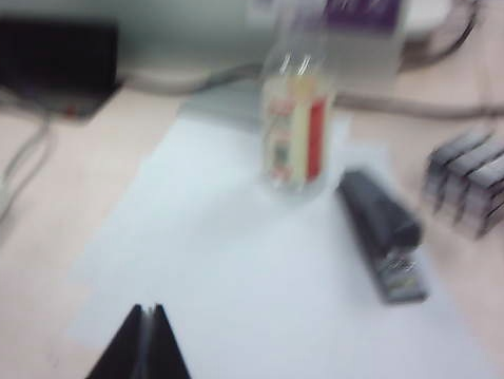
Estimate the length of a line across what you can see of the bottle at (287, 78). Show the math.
Physical span ≈ 5.7 cm
Endpoints: (263, 78), (329, 78)
Apparent span = 329 - 263 = 66 px
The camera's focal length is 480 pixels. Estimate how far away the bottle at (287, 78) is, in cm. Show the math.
Depth = focal length × physical span / apparent span = 480 × 5.7 / 66 = 41.5 cm
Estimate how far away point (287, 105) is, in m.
0.416
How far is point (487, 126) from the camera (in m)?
0.539
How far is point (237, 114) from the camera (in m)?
0.602
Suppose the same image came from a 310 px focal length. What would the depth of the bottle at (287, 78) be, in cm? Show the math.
Depth = focal length × physical span / apparent span = 310 × 5.7 / 66 = 26.8 cm
